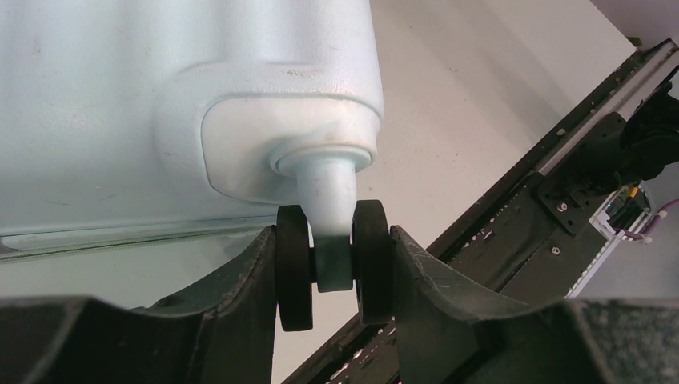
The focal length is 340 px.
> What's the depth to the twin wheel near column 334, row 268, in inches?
5.2
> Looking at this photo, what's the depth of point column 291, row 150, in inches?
5.0
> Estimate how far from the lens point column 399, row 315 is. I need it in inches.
4.6
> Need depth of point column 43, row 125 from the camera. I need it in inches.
4.3
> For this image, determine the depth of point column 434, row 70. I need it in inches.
17.4
